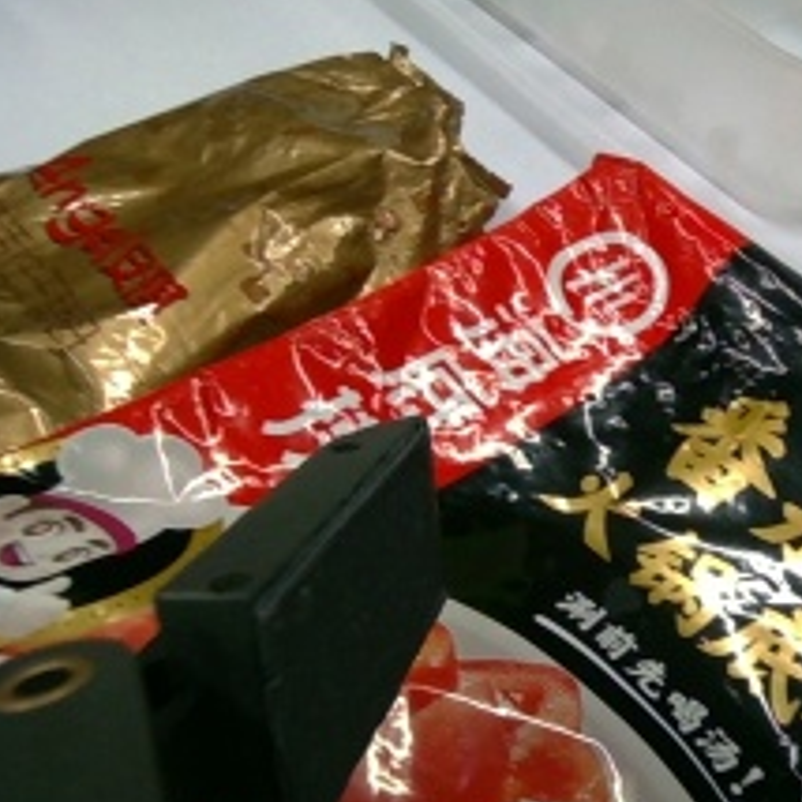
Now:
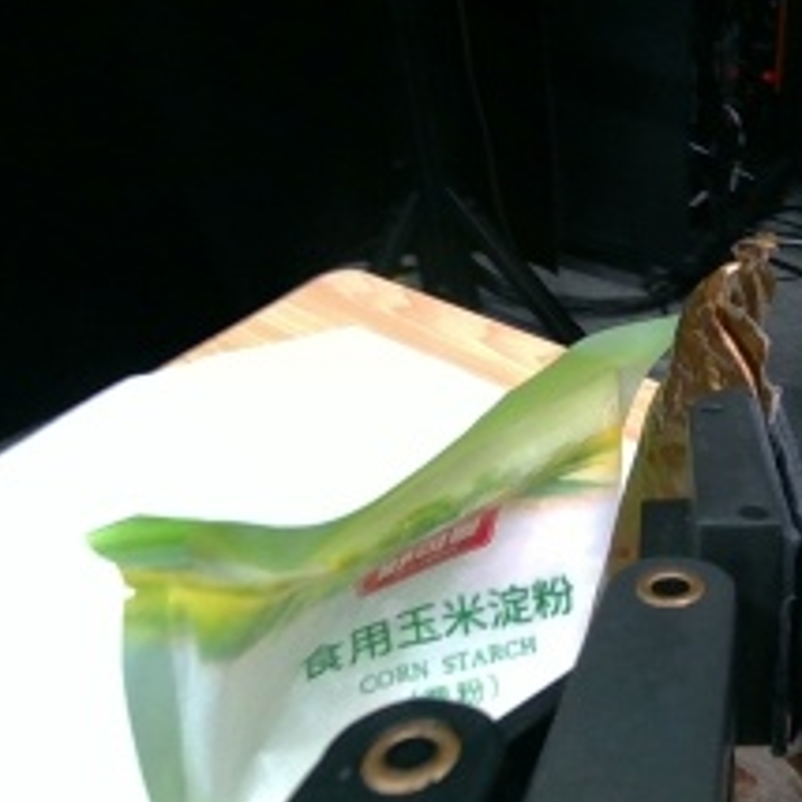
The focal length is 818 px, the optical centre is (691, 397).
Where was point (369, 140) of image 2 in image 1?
out of view
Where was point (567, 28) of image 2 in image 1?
out of view
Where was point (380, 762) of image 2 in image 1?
on the gripper
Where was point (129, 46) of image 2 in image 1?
out of view
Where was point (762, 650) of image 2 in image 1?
on the gripper
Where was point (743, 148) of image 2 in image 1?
out of view
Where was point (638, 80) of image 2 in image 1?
out of view
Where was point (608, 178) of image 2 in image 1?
out of view
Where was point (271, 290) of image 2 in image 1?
out of view
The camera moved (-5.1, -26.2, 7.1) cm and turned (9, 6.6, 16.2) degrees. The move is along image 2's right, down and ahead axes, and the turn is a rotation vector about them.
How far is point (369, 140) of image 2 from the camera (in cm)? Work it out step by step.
In image 1: out of view, so can't triangulate
Depth ≈ 138.3 cm
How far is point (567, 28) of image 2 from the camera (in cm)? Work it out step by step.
In image 1: out of view, so can't triangulate
Depth ≈ 147.8 cm
